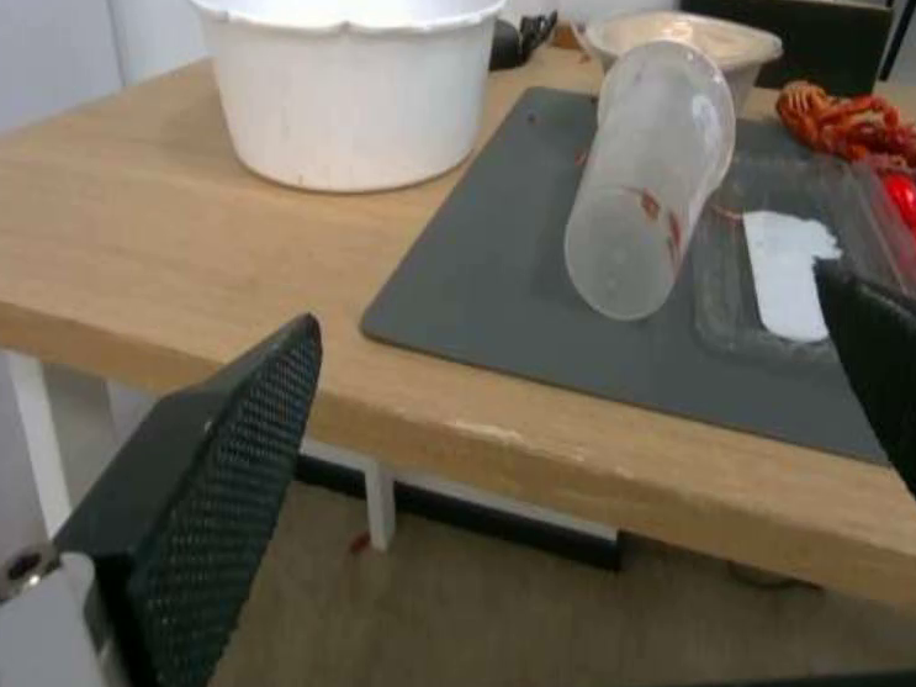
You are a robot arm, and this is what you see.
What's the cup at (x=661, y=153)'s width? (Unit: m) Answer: around 0.07 meters
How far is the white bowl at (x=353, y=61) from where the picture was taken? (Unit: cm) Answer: around 36 centimeters
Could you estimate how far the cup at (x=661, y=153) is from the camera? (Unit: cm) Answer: around 31 centimeters
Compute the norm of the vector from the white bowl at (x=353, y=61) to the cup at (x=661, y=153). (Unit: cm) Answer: around 19 centimeters
